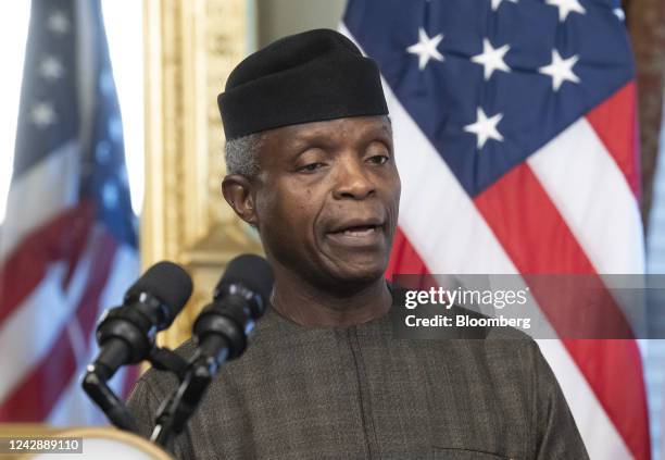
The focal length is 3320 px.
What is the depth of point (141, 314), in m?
3.109
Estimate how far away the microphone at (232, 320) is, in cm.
310.1
